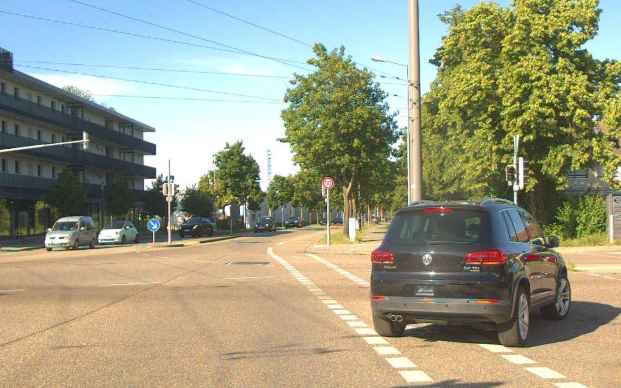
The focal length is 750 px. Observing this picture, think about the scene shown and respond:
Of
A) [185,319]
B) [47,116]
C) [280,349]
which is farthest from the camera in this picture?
[47,116]

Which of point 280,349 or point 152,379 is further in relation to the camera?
point 280,349

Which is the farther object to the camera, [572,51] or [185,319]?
[572,51]

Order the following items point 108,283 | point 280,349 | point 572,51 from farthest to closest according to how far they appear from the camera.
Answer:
point 572,51
point 108,283
point 280,349

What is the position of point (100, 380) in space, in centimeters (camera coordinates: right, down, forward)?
(-194, 164, 695)

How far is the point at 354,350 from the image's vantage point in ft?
27.8

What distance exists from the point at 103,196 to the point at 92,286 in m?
47.9

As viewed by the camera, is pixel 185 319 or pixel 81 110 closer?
pixel 185 319

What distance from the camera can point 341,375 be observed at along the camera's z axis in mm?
7085

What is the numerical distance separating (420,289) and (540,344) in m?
1.56

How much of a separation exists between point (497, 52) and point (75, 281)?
23491mm

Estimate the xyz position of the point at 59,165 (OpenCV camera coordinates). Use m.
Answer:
(-23.38, -2.51, 71.06)

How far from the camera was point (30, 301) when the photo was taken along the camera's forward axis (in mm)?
13100

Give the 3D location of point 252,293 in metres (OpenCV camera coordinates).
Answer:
(-1.11, 1.82, 14.32)

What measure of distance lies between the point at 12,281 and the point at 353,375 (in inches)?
474

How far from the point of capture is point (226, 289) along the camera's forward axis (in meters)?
15.3

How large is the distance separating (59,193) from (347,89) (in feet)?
77.6

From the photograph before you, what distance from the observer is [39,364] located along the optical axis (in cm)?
762

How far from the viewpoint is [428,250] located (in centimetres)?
820

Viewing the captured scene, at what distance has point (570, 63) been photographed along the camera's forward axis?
101 feet

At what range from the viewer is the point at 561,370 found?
7.20 meters

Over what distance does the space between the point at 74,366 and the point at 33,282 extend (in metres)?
9.92

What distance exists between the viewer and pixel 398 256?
27.5 ft
